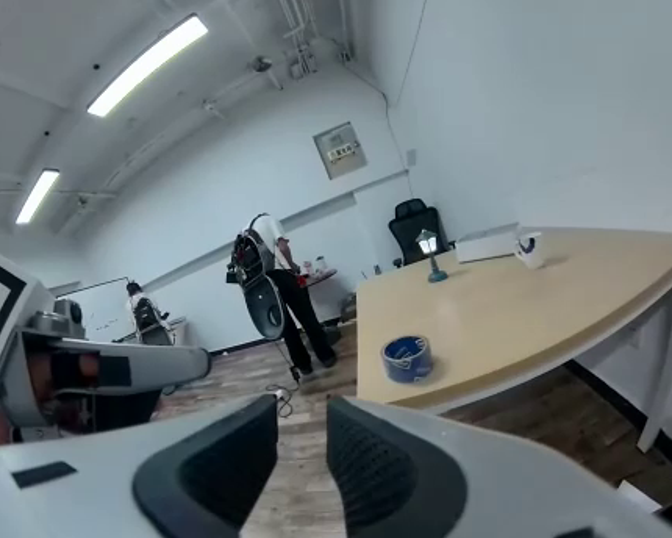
The real-world distance between point [374, 160] and point [174, 396] is approximately 3.6 metres.
The estimated depth of point [174, 396] from the camera is 2.1 metres.
Going straight from point [271, 89] to point [338, 199] covers 1.6 metres.
Point [452, 274] lies at roughly 0.9 metres from the camera.
The straight-line distance between point [130, 244] and point [452, 274] is 4.3 metres.
In camera coordinates, point [258, 150] has a depth of 2.6 metres.
The camera's distance to point [338, 199] comes out to 2.7 metres.
Point [271, 89] is at a depth of 2.5 metres.
